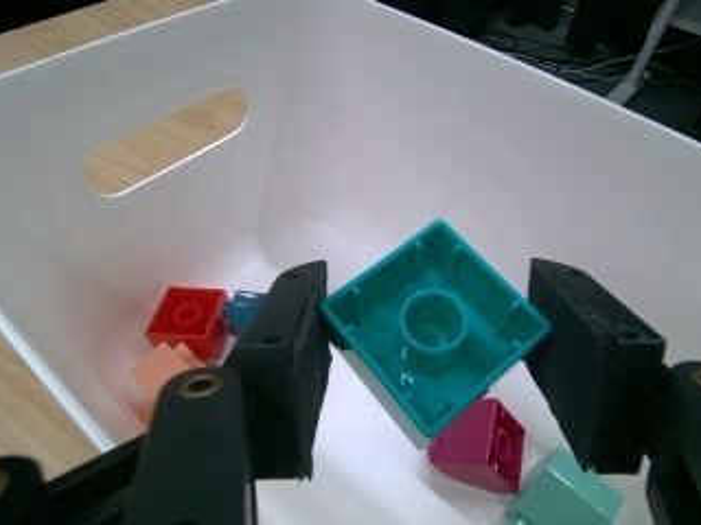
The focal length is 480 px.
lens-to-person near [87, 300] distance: not in frame
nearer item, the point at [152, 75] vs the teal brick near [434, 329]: the teal brick near [434, 329]
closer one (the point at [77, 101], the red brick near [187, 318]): the point at [77, 101]
